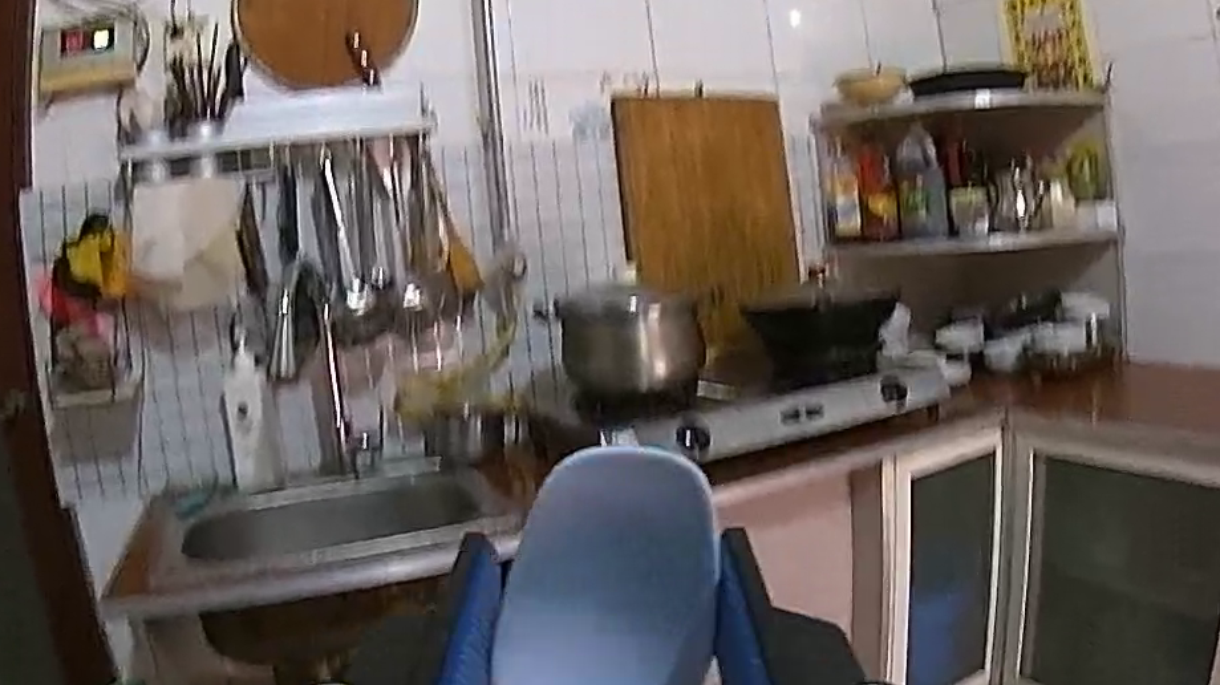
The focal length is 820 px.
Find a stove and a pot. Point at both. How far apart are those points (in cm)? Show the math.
Stove: pixel (746, 409), depth ≈ 126.0 cm
Pot: pixel (629, 344), depth ≈ 129.7 cm
Difference across the image ≈ 20.7 cm
Depth difference = 129.7 - 126.0 = 3.7 cm
Distance = sqrt(difference across the image^2 + depth difference^2) = sqrt(20.7^2 + 3.7^2) = 21.0 cm
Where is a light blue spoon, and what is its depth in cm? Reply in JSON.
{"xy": [607, 613], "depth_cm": 10.8}
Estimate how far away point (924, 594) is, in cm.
135.8
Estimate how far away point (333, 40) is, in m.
1.44
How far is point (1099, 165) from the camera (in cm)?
164.9
